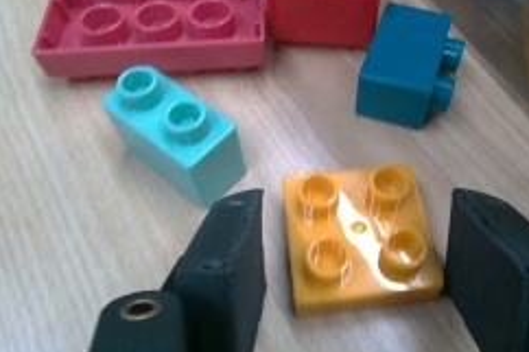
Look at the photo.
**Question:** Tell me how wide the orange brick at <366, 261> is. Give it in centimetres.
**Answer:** I'd estimate 2.7 cm.

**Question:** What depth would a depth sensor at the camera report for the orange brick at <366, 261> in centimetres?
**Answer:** Close to 9.7 cm.

